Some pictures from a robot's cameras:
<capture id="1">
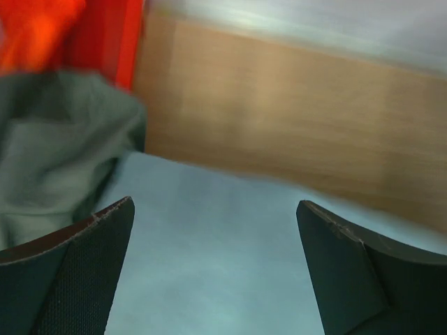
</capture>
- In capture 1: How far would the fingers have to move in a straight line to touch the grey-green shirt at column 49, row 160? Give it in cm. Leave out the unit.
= 14.8
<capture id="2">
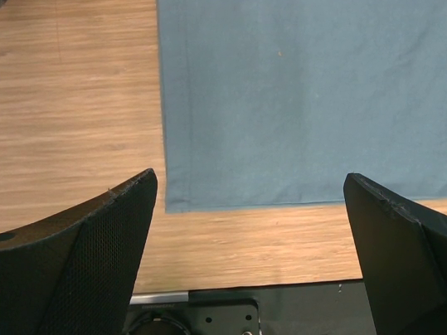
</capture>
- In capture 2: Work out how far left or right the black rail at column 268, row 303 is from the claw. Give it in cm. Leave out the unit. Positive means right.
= 1.1
